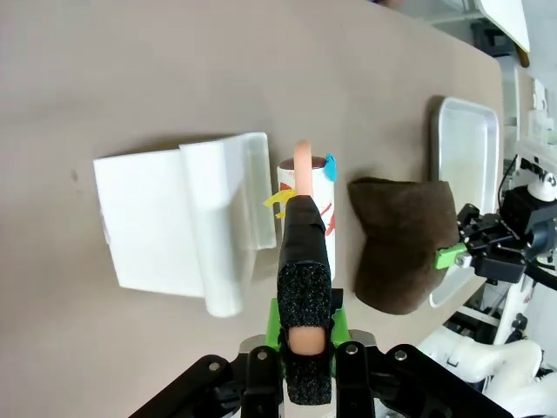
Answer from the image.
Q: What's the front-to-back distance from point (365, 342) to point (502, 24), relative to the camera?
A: I'd say 19.7 inches.
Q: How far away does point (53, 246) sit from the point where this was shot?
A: Somewhere near 7.9 inches.
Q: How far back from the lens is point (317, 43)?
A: 11.6 inches, roughly.
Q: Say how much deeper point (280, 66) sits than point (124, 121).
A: Point (280, 66) is 2.5 inches farther back.
